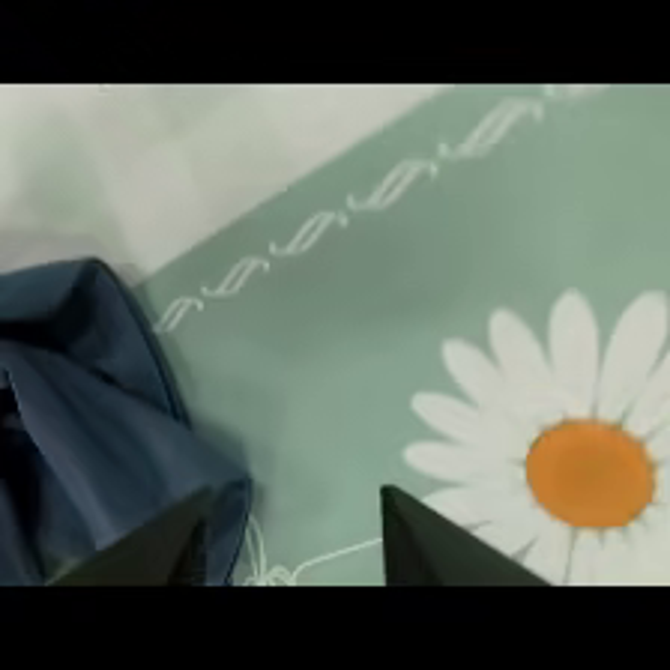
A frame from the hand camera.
the spot at pixel (459, 438) distance from viewpoint - 0.245 metres
measured depth of the spot at pixel (166, 462) - 0.281 metres
spatial distance the spot at pixel (37, 130) to the spot at pixel (166, 462) - 0.156 metres
lens-to-spot at pixel (70, 527) distance - 0.337 metres
direct distance the spot at pixel (267, 423)–the spot at pixel (626, 486) - 0.133 metres
